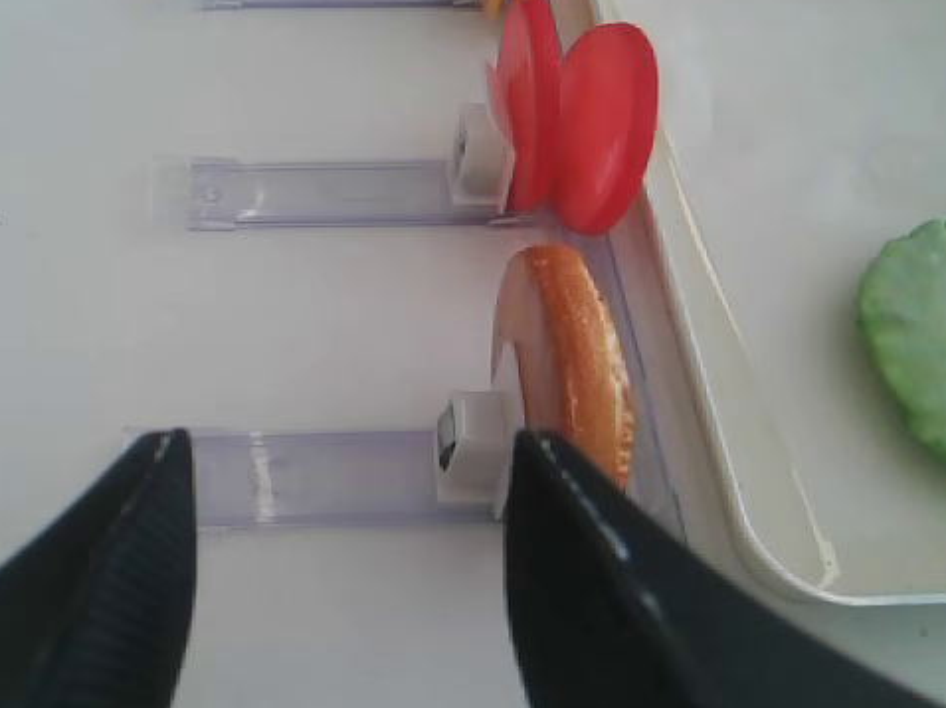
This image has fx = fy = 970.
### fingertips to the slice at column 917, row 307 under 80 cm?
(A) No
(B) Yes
B

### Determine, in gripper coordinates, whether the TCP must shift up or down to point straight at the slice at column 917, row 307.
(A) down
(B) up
A

